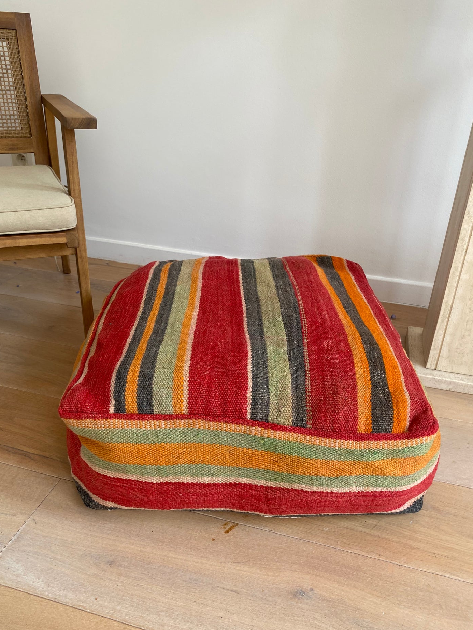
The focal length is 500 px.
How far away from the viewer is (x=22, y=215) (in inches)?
46.7

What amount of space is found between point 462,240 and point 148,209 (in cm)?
115

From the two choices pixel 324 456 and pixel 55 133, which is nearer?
pixel 324 456

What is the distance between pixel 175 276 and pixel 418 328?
0.80m

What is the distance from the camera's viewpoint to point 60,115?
4.10ft

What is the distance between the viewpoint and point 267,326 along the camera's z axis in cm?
102

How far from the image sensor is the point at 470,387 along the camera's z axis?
133 cm

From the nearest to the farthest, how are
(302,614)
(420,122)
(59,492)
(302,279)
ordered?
(302,614), (59,492), (302,279), (420,122)

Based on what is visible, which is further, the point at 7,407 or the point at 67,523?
the point at 7,407

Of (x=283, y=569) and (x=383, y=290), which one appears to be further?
(x=383, y=290)

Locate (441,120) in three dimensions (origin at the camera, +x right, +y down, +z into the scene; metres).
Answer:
(0.61, -0.58, 1.51)

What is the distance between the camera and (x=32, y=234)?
48.2 inches

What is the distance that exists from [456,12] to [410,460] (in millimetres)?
1244

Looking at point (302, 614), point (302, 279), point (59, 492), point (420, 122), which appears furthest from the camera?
point (420, 122)

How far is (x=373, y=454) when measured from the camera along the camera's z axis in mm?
860

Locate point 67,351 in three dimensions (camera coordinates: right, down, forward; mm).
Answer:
(-489, 106, 1448)

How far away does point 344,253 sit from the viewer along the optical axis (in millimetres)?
1786

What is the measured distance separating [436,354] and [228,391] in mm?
711

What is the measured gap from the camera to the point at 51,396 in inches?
50.1

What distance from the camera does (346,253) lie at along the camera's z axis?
70.2 inches

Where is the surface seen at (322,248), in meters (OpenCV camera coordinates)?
(0.31, -0.24, 1.80)

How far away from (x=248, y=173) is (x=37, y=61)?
882 millimetres

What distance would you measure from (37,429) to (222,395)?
0.55m
